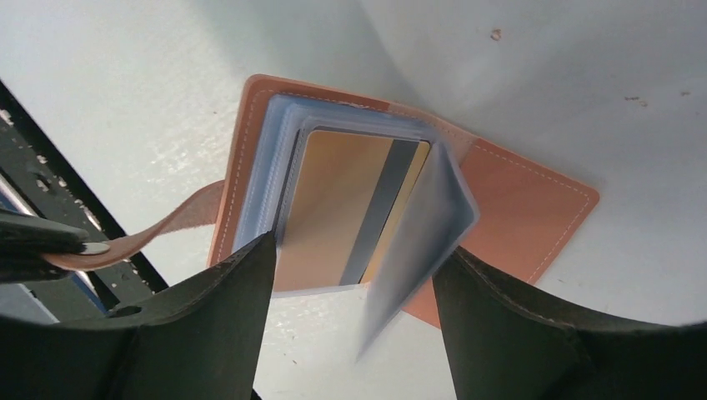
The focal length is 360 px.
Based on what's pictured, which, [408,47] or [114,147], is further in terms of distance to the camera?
[114,147]

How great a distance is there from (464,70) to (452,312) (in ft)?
0.311

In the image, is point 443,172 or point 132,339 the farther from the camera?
point 443,172

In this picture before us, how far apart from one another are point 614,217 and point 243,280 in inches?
6.12

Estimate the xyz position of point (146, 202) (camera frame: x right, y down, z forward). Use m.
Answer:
(-0.131, 0.001, 0.222)

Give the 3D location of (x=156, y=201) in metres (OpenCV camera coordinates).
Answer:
(-0.123, 0.001, 0.219)

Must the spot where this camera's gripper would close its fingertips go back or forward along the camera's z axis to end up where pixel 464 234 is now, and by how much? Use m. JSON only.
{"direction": "back", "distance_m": 0.031}

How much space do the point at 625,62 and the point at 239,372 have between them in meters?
0.168

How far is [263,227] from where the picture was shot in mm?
138

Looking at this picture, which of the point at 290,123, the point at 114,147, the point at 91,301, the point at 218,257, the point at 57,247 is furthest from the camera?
the point at 91,301

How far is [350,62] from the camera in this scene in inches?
6.10

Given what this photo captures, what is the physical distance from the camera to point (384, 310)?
0.174 metres

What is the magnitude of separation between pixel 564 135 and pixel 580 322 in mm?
106

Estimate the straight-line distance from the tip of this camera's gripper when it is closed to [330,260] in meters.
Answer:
0.018

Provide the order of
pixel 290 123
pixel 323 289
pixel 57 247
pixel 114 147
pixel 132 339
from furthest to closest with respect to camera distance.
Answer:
pixel 114 147
pixel 323 289
pixel 290 123
pixel 57 247
pixel 132 339

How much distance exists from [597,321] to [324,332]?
19.2 centimetres

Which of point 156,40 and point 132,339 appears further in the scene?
point 156,40

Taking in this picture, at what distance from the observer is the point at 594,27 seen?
12.8 cm

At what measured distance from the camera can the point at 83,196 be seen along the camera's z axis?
0.767 feet

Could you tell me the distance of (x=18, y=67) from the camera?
20.1cm

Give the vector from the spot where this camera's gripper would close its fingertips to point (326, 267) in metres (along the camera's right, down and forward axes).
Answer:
(-0.012, 0.014, 0.013)

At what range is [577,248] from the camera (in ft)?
0.546

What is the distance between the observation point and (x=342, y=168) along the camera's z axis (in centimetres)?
13.4

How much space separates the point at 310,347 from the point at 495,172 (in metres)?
0.169

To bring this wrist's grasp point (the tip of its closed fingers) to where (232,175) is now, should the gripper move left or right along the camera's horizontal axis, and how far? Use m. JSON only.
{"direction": "left", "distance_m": 0.042}

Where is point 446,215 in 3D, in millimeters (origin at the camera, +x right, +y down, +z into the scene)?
(32, 5, 128)

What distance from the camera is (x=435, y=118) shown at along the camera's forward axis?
0.513ft
